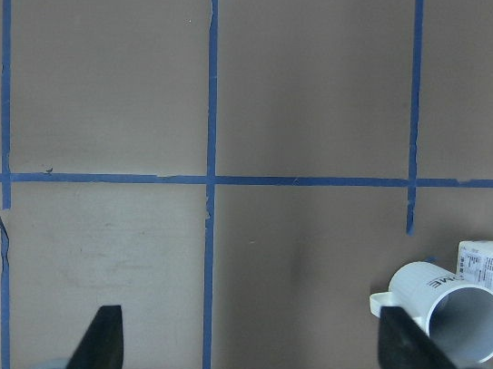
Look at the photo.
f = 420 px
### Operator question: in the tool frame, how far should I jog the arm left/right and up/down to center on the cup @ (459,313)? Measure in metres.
0.259 m right, 0.142 m down.

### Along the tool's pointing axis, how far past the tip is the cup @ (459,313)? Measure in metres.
0.297 m.

